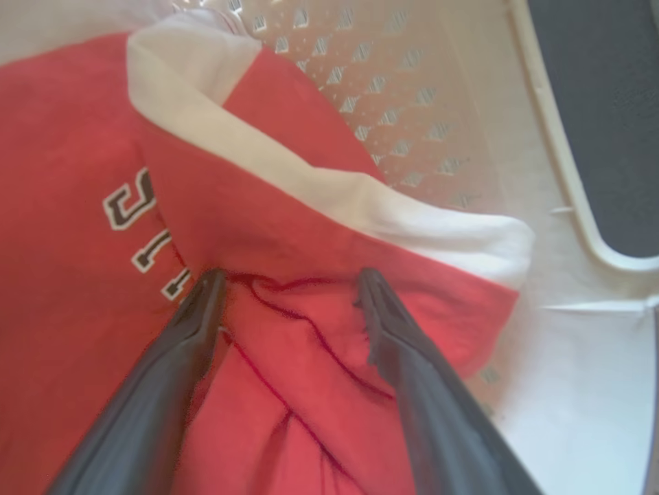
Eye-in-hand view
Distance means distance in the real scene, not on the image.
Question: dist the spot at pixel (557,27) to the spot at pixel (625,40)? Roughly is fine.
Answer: 5 cm

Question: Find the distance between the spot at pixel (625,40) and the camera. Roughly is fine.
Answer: 23 cm

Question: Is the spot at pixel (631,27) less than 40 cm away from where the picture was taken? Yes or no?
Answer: Yes

